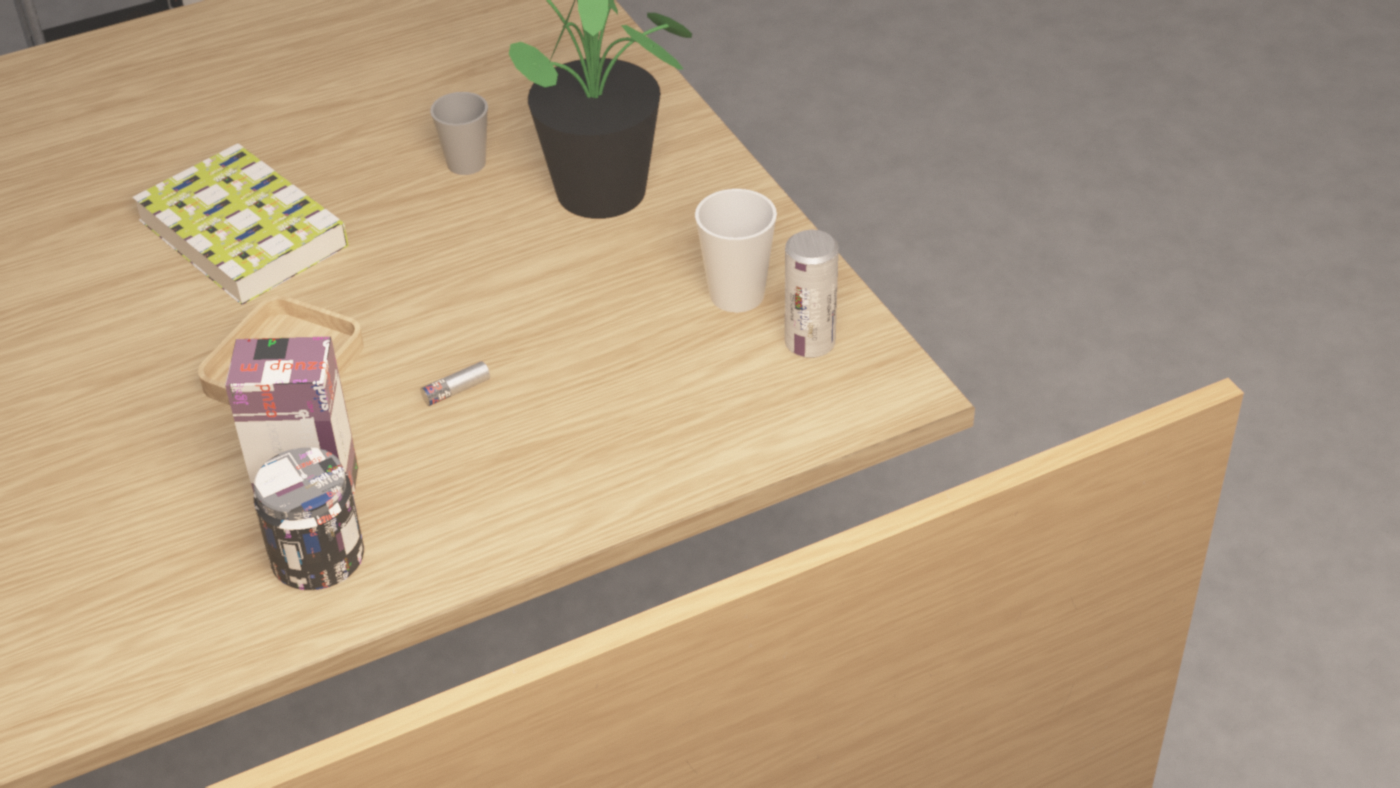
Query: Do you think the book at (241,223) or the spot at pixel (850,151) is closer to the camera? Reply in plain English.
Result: From the camera's viewpoint, the closer of the book at (241,223) and the spot at pixel (850,151) is the book at (241,223).
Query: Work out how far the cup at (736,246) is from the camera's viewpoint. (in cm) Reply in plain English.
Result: The camera is separated from the cup at (736,246) by 200 cm.
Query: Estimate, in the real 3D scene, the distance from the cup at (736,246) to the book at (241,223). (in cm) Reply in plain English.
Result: From the cup at (736,246) to the book at (241,223) it is 56 cm.
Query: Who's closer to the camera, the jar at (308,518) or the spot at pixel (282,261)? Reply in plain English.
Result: Of the jar at (308,518) and the spot at pixel (282,261), the one in front from the camera's view is the jar at (308,518).
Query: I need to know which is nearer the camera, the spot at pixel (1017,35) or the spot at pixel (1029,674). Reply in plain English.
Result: Checking the spot at pixel (1017,35) against the spot at pixel (1029,674), the one with less depth is the spot at pixel (1029,674).
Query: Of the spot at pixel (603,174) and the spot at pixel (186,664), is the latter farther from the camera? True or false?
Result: False.
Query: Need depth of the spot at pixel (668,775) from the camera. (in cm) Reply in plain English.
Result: The depth of the spot at pixel (668,775) is 151 cm.
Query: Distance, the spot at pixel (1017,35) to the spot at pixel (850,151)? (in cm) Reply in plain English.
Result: The straight-line distance between the spot at pixel (1017,35) and the spot at pixel (850,151) is 48 cm.
